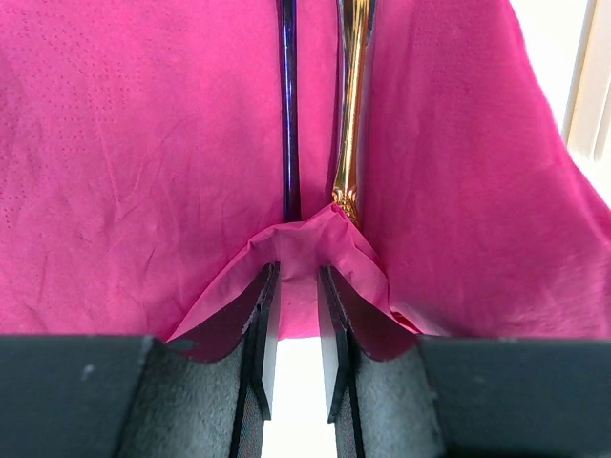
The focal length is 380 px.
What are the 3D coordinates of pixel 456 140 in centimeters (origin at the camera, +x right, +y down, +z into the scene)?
(4.6, -2.8, 11.5)

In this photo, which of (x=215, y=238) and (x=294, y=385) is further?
(x=294, y=385)

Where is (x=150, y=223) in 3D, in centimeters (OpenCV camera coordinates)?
(-5.2, -0.2, 12.5)

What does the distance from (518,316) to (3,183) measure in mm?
149

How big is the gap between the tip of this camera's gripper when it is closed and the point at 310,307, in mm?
22

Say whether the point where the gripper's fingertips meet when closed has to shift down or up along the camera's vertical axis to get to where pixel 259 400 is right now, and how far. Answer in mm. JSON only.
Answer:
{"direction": "down", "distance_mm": 23}

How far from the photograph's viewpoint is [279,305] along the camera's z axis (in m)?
0.150

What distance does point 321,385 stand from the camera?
194 mm

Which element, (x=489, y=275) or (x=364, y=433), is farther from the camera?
(x=489, y=275)

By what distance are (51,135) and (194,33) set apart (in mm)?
50

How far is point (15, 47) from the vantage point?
0.308ft

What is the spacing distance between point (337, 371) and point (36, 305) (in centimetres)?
10.1

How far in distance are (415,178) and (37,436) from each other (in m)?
0.123

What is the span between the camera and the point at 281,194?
141 mm

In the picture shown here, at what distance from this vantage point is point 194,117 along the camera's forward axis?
0.388ft

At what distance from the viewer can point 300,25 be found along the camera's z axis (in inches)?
4.75

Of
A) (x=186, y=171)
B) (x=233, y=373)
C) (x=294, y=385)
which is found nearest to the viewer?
(x=233, y=373)

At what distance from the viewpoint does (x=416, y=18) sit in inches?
4.88

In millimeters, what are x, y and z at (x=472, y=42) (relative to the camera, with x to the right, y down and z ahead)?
(49, -56, 111)

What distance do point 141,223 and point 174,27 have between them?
6.1cm

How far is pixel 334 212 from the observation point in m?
0.147

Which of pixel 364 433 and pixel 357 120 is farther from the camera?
pixel 357 120

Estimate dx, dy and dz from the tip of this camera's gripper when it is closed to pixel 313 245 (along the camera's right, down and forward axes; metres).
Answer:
(0.006, -0.012, -0.002)

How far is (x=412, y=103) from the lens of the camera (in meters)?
0.129

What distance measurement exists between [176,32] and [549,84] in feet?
0.569

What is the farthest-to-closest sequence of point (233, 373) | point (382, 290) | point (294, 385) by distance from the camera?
point (294, 385), point (382, 290), point (233, 373)

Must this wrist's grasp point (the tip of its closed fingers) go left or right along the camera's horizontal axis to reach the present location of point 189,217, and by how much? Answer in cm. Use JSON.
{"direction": "left", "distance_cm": 3.7}
